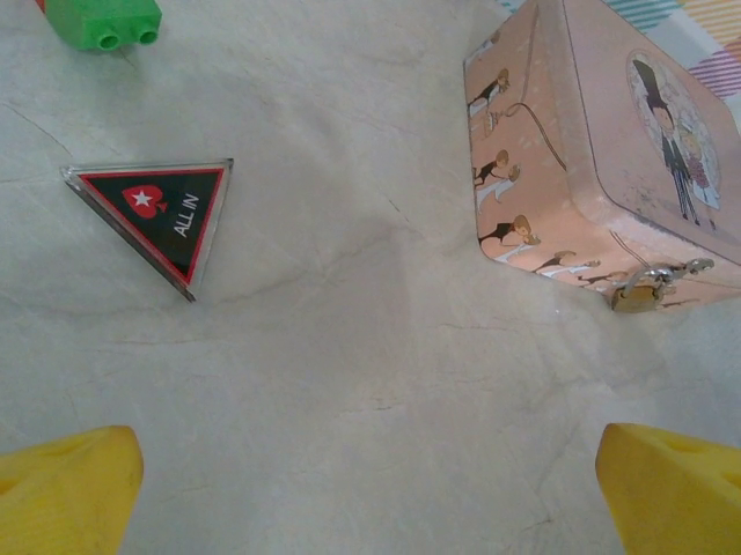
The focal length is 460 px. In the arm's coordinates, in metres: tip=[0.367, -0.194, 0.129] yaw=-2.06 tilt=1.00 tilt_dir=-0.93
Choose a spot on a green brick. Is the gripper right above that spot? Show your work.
Green brick: at (110, 21)
Where the gripper would land: (212, 462)
Error right in the picture ≈ -0.071 m
Error up in the picture ≈ 0.158 m
Picture right, in the arm's axes = (cos(yaw), sin(yaw)) = (cos(-2.06), sin(-2.06)) = (-0.470, -0.883)
Picture up, in the arm's axes = (-sin(yaw), cos(yaw)) = (0.883, -0.470)
Move = error right × picture right + error up × picture up = -0.071 × (-0.470, -0.883) + 0.158 × (0.883, -0.470) = (0.173, -0.012) m
Goal = tip + move = (0.367, -0.194) + (0.173, -0.012) = (0.540, -0.206) m
Distance to move = √(0.173² + (-0.012)²) = 0.173 m
Lined up (within 0.02 m)? 0.173 ≥ 0.02, so no
